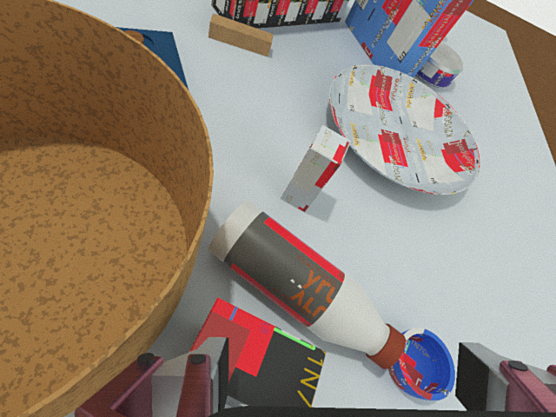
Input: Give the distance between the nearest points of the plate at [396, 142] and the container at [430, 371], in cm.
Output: 14
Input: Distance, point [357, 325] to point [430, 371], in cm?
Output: 10
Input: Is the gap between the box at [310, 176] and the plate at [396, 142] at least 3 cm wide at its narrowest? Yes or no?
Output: yes
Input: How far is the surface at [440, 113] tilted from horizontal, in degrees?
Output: 40
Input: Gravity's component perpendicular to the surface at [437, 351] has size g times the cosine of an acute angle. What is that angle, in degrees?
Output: 85
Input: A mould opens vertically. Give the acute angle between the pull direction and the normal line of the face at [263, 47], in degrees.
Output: 90
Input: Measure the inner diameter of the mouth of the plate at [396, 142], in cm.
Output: 21
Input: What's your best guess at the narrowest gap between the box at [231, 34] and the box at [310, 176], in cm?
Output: 20
